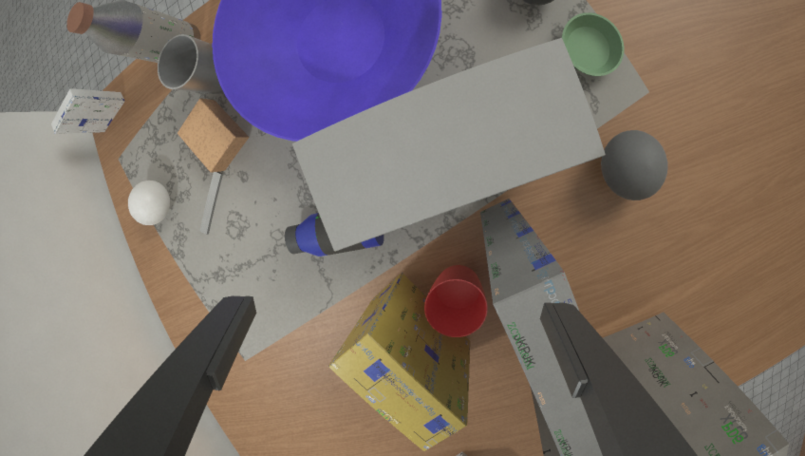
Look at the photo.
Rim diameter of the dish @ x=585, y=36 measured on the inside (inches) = 2.4
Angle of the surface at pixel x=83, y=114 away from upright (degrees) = 0
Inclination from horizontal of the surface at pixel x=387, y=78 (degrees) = 46
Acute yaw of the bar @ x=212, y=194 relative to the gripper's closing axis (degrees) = 70
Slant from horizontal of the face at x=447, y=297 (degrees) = 1
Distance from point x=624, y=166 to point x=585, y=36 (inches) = 5.6
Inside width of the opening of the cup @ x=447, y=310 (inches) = 2.2
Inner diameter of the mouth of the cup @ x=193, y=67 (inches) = 2.2
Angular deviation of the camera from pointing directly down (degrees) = 15
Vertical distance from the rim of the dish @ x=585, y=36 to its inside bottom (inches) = 0.7
